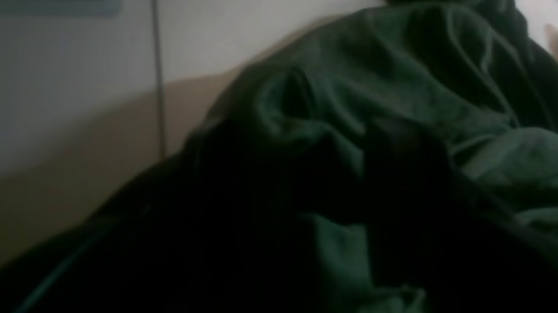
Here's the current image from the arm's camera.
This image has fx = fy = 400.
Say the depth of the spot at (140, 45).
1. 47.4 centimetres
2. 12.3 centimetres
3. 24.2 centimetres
2. 12.3 centimetres
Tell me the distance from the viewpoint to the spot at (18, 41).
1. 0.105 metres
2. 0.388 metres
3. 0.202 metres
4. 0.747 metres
1. 0.105 metres
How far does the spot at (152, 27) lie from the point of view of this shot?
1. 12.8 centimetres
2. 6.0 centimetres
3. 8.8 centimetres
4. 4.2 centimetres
1. 12.8 centimetres
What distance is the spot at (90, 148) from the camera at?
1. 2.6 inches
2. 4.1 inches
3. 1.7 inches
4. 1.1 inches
2. 4.1 inches
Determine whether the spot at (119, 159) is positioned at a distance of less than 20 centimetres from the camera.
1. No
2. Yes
2. Yes
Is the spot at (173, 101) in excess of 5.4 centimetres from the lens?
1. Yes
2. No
1. Yes
